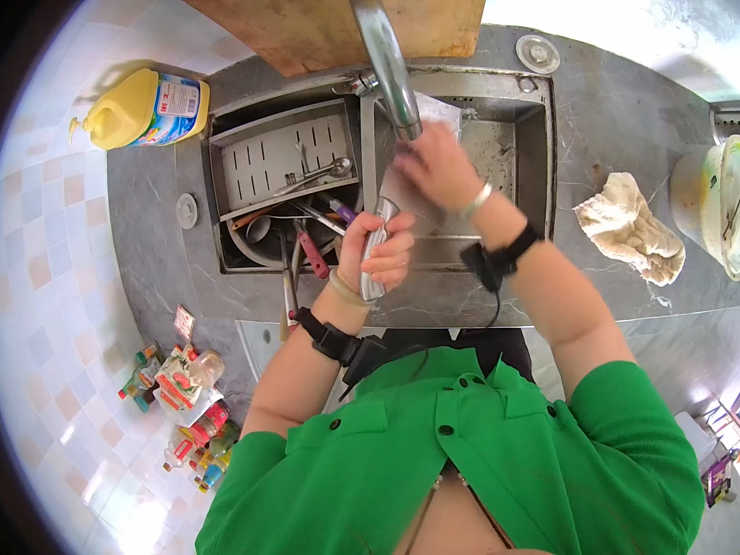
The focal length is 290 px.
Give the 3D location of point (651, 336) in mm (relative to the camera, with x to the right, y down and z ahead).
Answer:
(1994, 432, 1259)

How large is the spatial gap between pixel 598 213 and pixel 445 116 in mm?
313

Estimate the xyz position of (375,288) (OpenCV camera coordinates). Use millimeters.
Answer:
(6, 12, 317)

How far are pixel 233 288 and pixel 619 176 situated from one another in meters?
0.857

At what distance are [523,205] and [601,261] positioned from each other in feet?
0.830

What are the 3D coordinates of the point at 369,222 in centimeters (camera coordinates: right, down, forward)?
(-0.1, -6.0, 30.7)

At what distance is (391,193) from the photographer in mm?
347

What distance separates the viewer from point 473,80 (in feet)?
1.318

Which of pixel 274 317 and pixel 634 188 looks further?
pixel 274 317

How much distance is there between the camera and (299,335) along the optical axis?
0.337 metres

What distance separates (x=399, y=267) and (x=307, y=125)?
1.566 feet

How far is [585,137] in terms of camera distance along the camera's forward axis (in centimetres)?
36.0

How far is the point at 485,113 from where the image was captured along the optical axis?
59.2 cm

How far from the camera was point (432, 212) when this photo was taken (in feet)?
1.166

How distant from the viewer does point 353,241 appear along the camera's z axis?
0.324 m

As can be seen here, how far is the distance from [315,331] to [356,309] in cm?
5.6

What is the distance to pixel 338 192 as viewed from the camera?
0.825 meters

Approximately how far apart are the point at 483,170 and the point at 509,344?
423mm

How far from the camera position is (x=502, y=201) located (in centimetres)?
29.2
